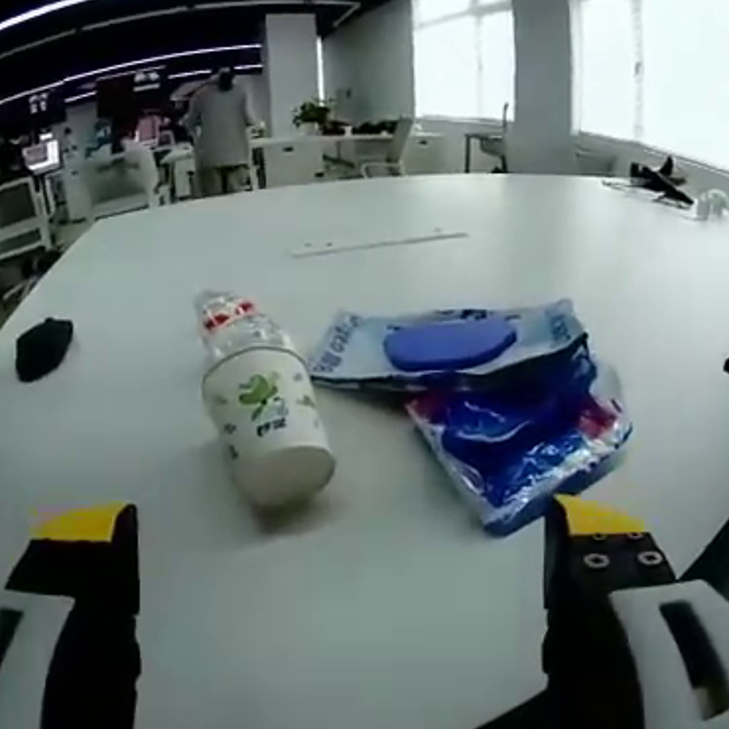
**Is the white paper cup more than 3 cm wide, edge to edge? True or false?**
true

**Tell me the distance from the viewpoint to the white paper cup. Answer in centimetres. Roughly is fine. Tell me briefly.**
Somewhere near 22 cm.

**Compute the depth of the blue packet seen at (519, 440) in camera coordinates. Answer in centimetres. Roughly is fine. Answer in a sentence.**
Its depth is about 23 cm.

